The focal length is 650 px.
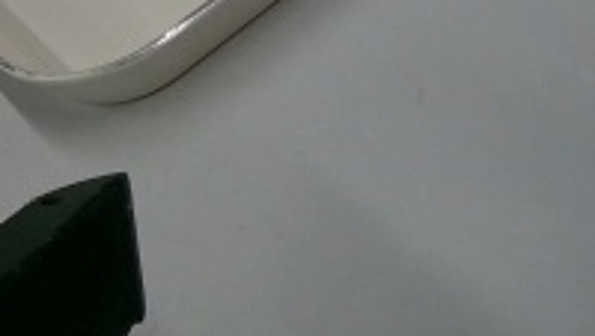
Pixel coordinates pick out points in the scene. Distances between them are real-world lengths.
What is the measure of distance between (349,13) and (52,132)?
0.08 meters

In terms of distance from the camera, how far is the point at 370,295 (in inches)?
5.05

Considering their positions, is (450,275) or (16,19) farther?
(16,19)

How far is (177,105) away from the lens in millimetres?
169

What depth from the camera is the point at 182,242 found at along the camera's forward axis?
147 millimetres

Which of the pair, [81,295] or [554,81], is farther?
[554,81]

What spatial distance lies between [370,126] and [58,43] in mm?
95

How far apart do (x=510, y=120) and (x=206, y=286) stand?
0.08 meters

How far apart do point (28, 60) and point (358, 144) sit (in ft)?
0.32

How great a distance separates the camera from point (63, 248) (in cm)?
7.9

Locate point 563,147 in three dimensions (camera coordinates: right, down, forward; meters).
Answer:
(0.058, -0.004, 0.135)

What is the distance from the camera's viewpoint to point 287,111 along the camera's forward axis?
0.16m

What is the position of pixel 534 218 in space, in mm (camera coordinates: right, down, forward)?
(49, 10, 128)

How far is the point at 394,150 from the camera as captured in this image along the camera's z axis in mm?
146

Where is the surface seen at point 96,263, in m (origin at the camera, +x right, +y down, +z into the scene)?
(-0.025, 0.012, 0.085)

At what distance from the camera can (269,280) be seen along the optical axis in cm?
13.6

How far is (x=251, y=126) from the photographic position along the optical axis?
16.0 cm

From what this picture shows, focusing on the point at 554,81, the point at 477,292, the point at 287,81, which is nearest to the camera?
the point at 477,292

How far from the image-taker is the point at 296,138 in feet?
0.51

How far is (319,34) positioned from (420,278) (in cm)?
7.5

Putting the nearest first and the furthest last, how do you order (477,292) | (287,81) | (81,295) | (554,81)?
1. (81,295)
2. (477,292)
3. (554,81)
4. (287,81)

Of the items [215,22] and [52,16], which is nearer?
[215,22]

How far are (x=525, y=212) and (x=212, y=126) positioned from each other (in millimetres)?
78
